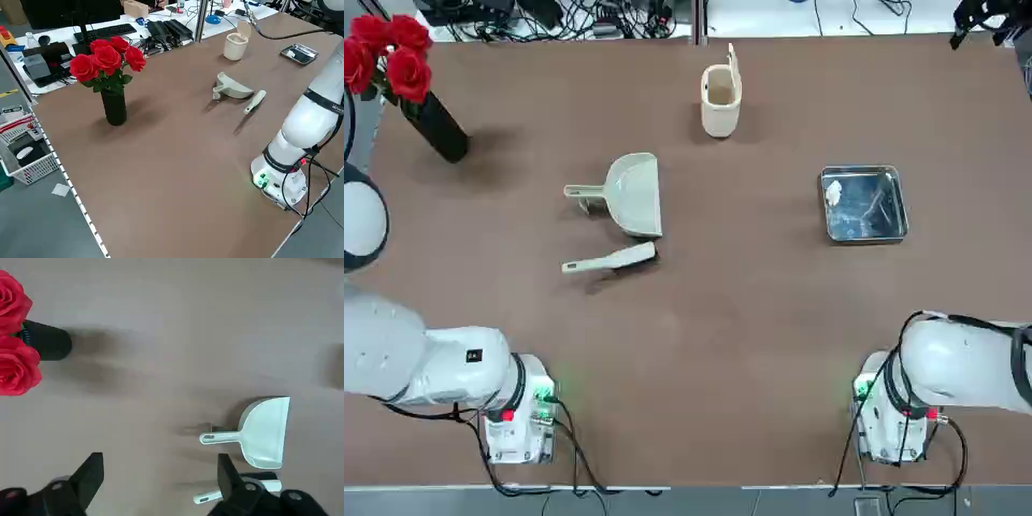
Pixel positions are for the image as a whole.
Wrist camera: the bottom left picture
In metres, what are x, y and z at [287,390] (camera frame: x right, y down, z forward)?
(0.356, 0.003, 0.646)

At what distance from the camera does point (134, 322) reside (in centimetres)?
60.8

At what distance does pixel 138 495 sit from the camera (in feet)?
2.264

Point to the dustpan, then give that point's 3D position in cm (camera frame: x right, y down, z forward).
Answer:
[263,432], at (28.8, 13.5, 65.9)

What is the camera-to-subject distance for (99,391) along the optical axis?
0.637 metres

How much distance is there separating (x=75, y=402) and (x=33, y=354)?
34.0 cm

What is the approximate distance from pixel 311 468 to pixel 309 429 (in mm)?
137

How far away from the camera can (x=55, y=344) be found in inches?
19.95

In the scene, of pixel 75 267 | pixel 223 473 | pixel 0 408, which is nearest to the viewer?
pixel 223 473

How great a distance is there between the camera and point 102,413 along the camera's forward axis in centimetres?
64.7

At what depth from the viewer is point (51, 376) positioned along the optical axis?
0.627 meters

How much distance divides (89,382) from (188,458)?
15.55 inches

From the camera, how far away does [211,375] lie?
635mm

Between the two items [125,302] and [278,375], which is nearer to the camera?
[125,302]

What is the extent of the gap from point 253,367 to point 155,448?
1.315 ft

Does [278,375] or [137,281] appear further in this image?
[278,375]

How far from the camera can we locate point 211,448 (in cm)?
67.1

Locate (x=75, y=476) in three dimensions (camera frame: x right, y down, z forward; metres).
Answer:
(-0.054, 0.048, 0.115)
